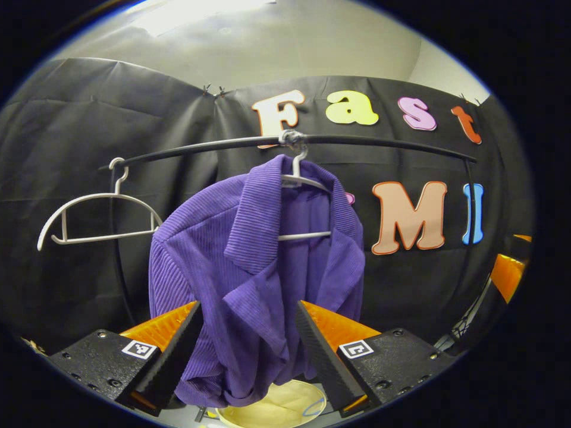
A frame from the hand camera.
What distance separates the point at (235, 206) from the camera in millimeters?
~206 mm
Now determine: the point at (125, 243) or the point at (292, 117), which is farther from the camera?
the point at (292, 117)
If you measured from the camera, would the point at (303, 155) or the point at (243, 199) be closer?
the point at (243, 199)
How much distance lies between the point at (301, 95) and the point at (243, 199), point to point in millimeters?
~794 mm
